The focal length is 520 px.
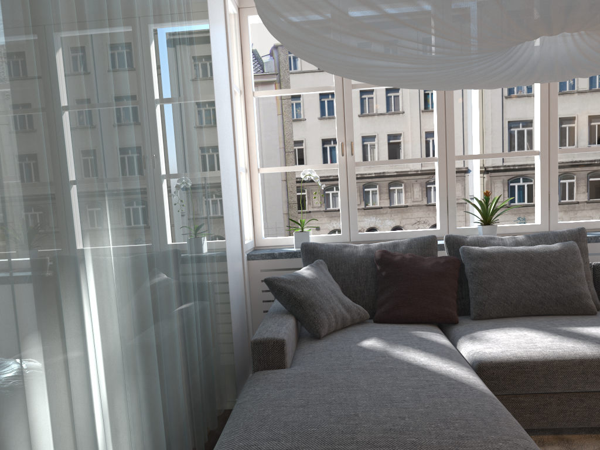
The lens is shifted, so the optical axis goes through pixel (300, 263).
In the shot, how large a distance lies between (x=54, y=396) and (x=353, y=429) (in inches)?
33.6

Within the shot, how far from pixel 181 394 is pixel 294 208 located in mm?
58898

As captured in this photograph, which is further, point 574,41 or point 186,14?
point 186,14

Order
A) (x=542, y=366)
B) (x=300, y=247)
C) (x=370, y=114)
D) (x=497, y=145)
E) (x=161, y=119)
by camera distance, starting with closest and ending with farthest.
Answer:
(x=161, y=119)
(x=542, y=366)
(x=300, y=247)
(x=497, y=145)
(x=370, y=114)

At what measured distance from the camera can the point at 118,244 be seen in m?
1.42

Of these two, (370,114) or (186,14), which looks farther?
(370,114)

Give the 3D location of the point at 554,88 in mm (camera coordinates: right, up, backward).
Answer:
(1711, 1181, -3482)

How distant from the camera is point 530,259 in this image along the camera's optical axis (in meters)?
2.87

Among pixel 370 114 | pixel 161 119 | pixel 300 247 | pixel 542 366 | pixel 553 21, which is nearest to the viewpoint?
pixel 553 21

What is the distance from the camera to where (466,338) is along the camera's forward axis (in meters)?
2.53

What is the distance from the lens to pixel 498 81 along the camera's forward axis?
1.54 m

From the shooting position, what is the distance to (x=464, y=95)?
53.1 metres

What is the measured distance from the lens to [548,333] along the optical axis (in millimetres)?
2469

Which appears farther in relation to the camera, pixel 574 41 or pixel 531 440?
pixel 531 440

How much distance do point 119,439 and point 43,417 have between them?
379 millimetres

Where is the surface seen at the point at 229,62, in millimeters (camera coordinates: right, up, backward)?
(-426, 1216, -3126)

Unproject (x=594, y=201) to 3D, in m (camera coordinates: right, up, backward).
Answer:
(26.27, 5.54, -46.24)

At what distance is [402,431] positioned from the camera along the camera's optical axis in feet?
5.01

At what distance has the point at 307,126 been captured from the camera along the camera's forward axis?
5984 cm

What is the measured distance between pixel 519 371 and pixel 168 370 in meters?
1.44

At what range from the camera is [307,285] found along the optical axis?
2737 mm

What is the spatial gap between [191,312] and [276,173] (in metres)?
59.5

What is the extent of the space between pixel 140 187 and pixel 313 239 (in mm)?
2189
